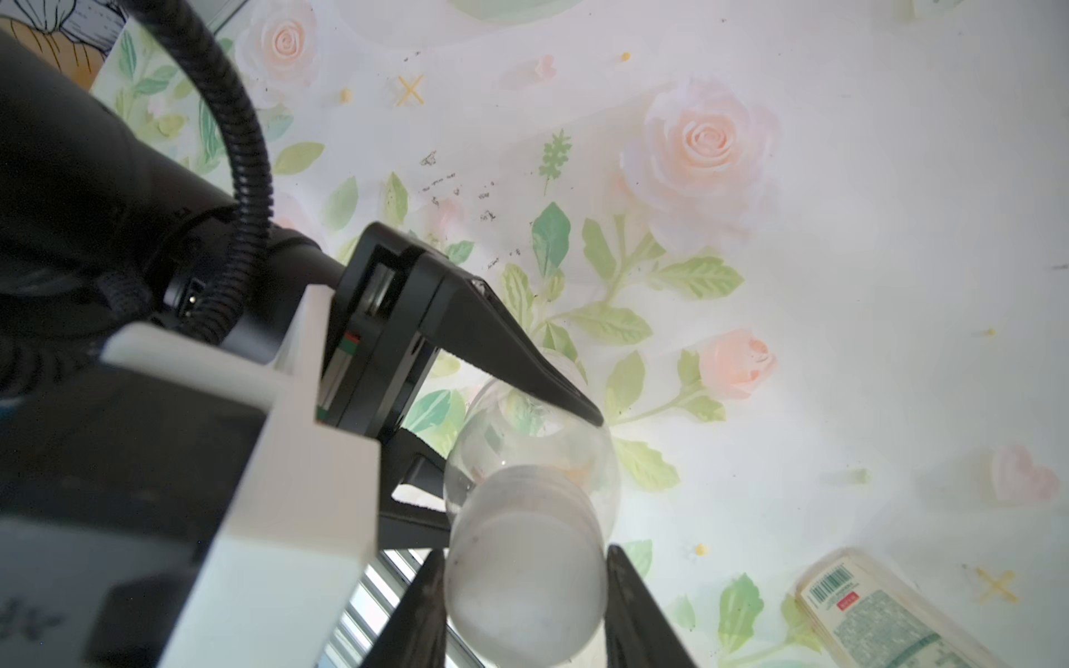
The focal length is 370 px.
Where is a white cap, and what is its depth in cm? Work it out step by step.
Position in the image: (525, 566)
Opposite edges: (446, 566), (606, 566)
Size in pixels = 606 - 446 = 160 px
True size ≈ 3.5 cm
Distance = focal length · true size / size in pixels = 370 · 3.5 / 160 = 8.1 cm
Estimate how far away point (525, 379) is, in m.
0.13
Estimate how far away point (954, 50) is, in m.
0.24
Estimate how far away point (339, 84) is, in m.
0.34
